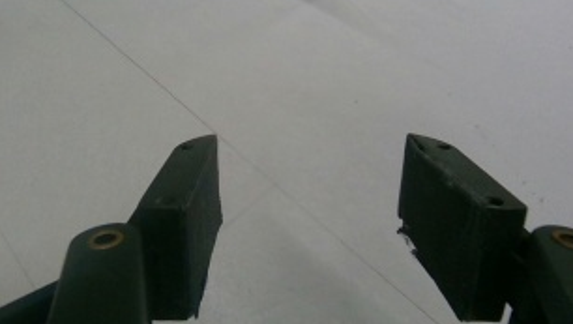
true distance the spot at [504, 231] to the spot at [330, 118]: 125 mm.
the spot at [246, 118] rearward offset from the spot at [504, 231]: 120 mm.
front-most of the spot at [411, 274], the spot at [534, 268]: The spot at [534, 268].
